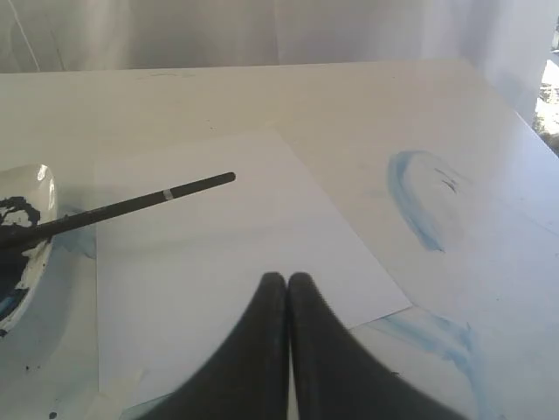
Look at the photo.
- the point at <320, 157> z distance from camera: 0.47 m
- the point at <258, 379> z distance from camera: 0.07 m
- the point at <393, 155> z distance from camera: 0.47 m
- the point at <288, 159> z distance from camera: 0.47 m
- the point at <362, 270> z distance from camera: 0.34 m
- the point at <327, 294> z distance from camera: 0.32 m
